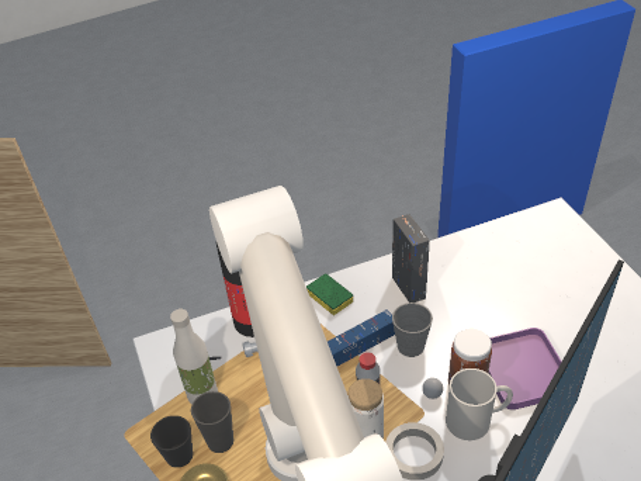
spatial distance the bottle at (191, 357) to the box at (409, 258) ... 0.47 meters
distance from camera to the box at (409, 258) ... 1.49 meters
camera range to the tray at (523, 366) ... 1.44 meters
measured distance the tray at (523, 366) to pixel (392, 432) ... 0.30 meters
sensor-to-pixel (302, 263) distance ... 2.80 meters
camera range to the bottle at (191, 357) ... 1.32 meters
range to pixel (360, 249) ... 2.84 meters
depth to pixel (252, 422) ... 1.38 meters
